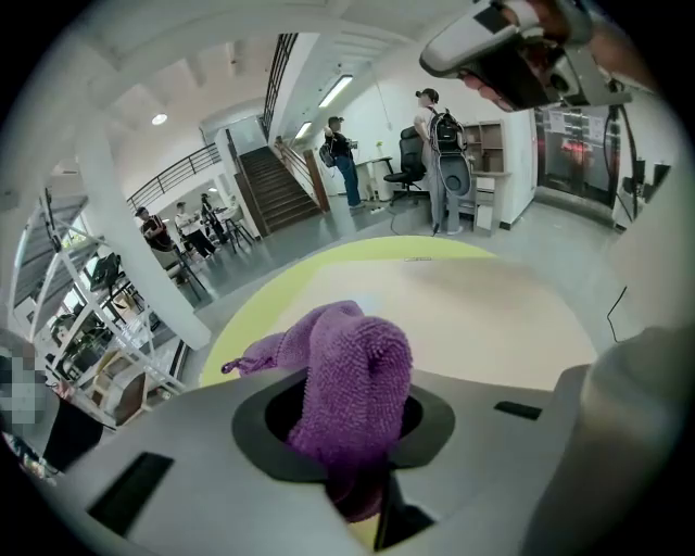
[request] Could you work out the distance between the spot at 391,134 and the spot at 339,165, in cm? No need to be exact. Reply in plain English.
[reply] The 3D distance between the spot at 391,134 and the spot at 339,165 comes to 109 centimeters.
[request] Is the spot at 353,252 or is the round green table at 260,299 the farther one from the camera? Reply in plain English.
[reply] Checking the spot at 353,252 against the round green table at 260,299, the farther from the camera turns out to be the spot at 353,252.
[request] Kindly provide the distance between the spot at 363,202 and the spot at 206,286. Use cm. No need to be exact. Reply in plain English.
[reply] The spot at 363,202 and the spot at 206,286 are 302 centimeters apart.
